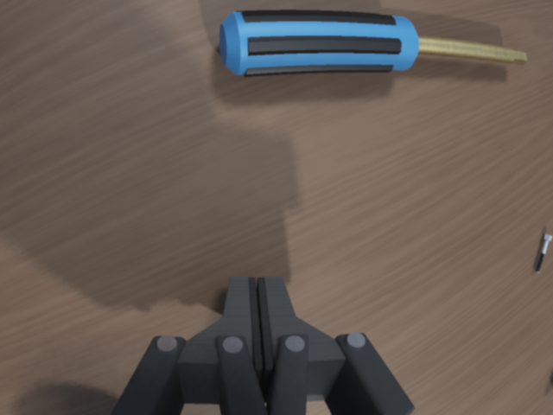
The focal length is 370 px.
Operator: After a 1 cm push forward along its pointing axis, is the end effector still shy of the bolt? (yes/no)
Robot: yes
Operator: how far from the screwdriver @ (336, 43) are the gripper tips right now
Measure in cm. Reply in plain English.
Robot: The fingertips are 7.8 cm from the screwdriver @ (336, 43).
Operator: For the bolt, what's the left/right correction for the gripper (cm)? Reply in plain English.
Robot: Looks like 14.9 cm right.
Operator: Would a move to the left bring the gripper in line with point (162, 124)? (yes/no)
Robot: yes
Operator: Whether point (550, 161) is to the gripper's right. (yes/no)
Robot: yes
